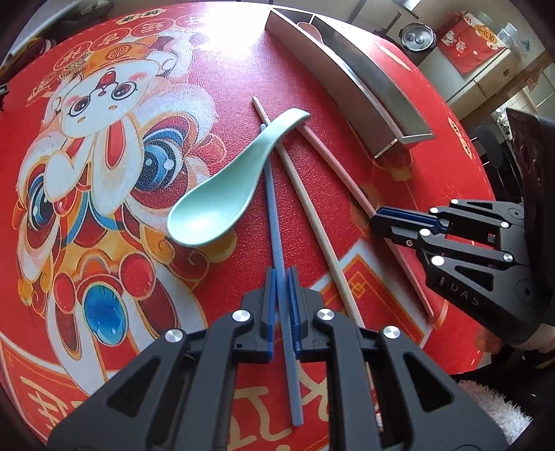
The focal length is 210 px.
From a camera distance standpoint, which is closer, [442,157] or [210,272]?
[210,272]

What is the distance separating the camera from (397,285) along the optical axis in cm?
15.7

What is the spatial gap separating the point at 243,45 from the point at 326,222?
0.24m

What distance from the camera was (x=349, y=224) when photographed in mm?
158

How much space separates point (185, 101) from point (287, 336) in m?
0.20

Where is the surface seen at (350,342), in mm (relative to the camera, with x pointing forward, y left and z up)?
(64, -26, -42)

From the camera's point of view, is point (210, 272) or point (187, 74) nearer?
point (210, 272)

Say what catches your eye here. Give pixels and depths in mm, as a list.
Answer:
- blue chopstick (274,215): 140 mm
- green spoon (222,194): 121 mm

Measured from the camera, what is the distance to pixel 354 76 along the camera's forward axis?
232 millimetres

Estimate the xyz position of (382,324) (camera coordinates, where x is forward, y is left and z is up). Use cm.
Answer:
(14.2, -8.4, -8.1)

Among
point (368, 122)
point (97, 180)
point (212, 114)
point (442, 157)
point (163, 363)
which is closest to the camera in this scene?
point (163, 363)

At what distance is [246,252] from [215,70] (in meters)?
0.18

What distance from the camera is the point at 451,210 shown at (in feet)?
0.41

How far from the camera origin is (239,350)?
2.55 inches

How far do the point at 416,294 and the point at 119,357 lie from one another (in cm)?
24.1

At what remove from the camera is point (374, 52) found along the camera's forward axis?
32.5 cm

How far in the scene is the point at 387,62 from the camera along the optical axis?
0.33 m

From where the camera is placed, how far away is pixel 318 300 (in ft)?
0.31
